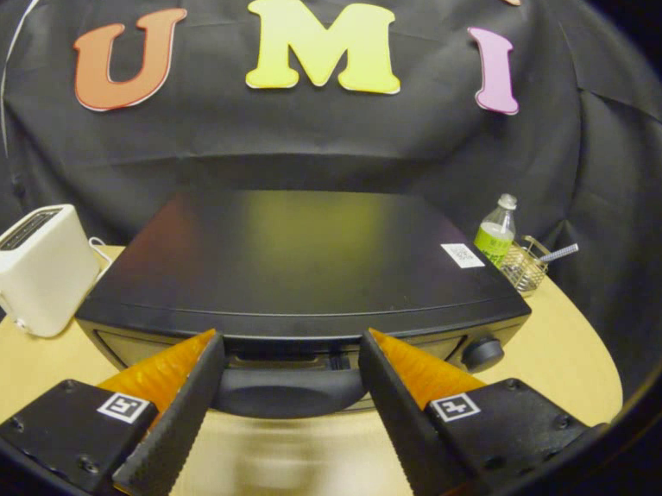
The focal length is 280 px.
Prompt: i need the depth for the black toaster oven near (299, 261)
[A] 0.10 meters [B] 0.07 meters [C] 0.20 meters [D] 0.14 meters
Response: C

Prompt: closer to camera: the round knob near (482, 354) or the surface at (387, 377)?
[A] the surface at (387, 377) [B] the round knob near (482, 354)
Response: A

Prompt: Estimate the camera's range to the surface at (404, 45).
[A] 1.40 meters [B] 0.46 meters [C] 0.81 meters
Response: B

Prompt: Depth reading at the surface at (305, 112)?
[A] 0.33 meters [B] 0.20 meters [C] 0.86 meters [D] 0.53 meters
Response: D

Prompt: Estimate depth: the surface at (129, 254).
[A] 0.18 meters [B] 0.31 meters
Response: A

